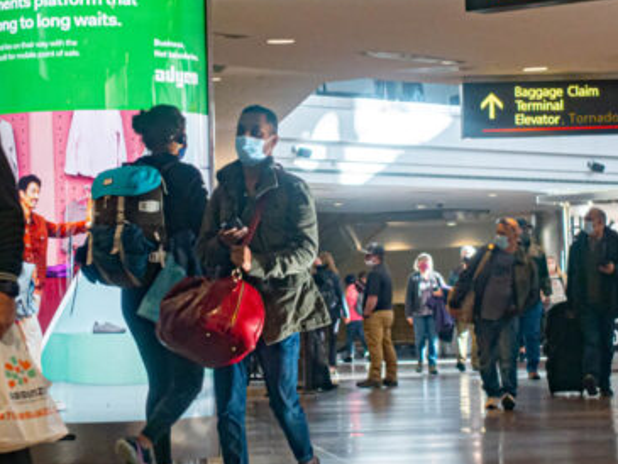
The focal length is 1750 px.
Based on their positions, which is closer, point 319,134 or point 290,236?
point 290,236

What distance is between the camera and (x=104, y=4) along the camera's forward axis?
31.8 feet

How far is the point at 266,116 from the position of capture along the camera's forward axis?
306 inches

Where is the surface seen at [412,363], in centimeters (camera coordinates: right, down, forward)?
(181, 230, 3066)

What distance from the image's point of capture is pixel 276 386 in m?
7.51

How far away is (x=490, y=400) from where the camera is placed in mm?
15133

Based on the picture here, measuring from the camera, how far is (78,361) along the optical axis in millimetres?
9599

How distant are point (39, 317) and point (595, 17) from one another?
6890mm

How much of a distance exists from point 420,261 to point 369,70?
7426 millimetres

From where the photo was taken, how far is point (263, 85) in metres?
19.7

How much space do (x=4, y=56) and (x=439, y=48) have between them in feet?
25.1

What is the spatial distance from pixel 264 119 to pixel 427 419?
22.1 ft

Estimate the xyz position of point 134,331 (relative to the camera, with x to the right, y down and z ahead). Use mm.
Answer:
(-848, 482, 8506)

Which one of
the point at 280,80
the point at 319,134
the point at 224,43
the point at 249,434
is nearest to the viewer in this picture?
the point at 249,434

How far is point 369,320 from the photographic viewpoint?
21026 millimetres

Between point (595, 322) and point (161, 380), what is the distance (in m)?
9.42

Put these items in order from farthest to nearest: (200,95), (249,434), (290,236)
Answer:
(249,434), (200,95), (290,236)

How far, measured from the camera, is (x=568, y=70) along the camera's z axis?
746 inches

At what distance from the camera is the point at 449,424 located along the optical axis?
13.4 meters

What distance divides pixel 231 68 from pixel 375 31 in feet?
10.2

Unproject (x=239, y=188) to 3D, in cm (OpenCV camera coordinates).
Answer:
(-30, -19, 766)

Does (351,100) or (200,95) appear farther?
(351,100)

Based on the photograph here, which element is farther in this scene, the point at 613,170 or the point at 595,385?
the point at 613,170
